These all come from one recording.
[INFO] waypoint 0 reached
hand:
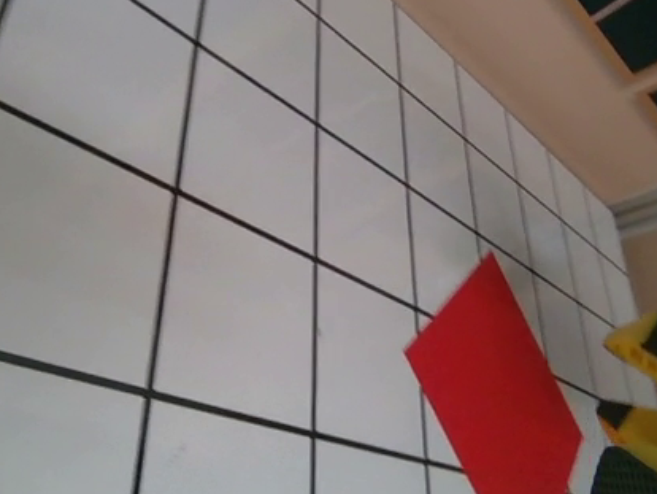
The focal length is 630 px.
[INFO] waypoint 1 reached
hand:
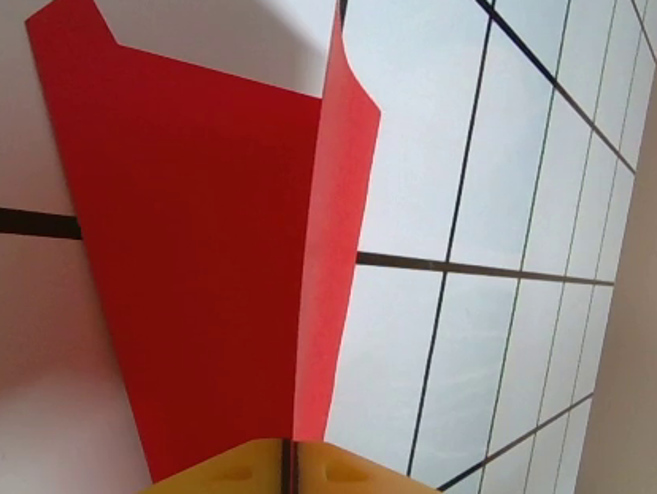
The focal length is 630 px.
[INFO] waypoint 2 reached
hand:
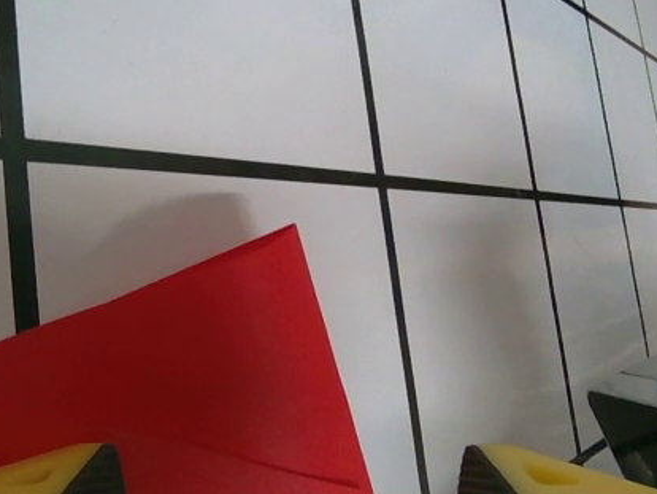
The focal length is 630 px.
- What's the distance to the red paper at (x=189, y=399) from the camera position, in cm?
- 11.2 cm.
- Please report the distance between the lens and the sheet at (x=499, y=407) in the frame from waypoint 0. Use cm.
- 47.7 cm.
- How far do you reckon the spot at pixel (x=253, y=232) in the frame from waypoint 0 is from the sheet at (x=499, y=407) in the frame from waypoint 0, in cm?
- 25.3 cm.
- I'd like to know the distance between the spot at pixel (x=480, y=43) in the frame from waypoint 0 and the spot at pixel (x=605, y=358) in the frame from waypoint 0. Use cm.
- 35.7 cm.
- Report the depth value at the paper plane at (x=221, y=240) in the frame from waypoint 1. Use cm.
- 12.0 cm.
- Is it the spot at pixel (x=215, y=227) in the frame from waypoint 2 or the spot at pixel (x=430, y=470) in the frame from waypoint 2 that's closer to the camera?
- The spot at pixel (x=215, y=227) in the frame from waypoint 2.
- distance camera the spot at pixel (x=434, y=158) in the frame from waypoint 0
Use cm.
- 53.3 cm.
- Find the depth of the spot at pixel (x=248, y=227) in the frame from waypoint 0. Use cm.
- 33.5 cm.
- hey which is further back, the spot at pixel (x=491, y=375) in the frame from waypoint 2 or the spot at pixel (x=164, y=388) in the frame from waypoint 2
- The spot at pixel (x=491, y=375) in the frame from waypoint 2.
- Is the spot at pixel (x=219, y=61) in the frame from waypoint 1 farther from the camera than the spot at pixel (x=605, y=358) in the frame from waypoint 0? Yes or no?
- No.
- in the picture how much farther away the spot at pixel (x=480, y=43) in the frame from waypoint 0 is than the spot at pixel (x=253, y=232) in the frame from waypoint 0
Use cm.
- 32.3 cm.
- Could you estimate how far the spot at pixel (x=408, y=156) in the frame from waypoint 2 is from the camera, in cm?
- 18.6 cm.
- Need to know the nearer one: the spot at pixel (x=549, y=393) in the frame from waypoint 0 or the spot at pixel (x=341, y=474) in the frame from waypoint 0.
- The spot at pixel (x=341, y=474) in the frame from waypoint 0.
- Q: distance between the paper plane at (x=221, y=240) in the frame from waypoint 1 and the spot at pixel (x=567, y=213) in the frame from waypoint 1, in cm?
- 32.6 cm.
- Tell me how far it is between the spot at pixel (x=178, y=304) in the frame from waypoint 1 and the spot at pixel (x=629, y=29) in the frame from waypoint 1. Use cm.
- 45.1 cm.
